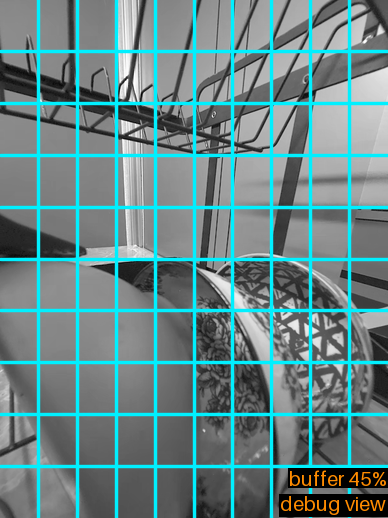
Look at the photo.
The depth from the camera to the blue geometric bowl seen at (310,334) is 13.1cm.
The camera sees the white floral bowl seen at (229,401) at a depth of 12.9cm.
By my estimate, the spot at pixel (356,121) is 25.0cm from the camera.
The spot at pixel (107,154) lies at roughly 67.9cm from the camera.
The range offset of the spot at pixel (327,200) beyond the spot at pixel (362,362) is 17.7cm.
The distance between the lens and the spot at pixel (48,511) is 10.5cm.
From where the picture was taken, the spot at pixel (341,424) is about 10.7cm away.
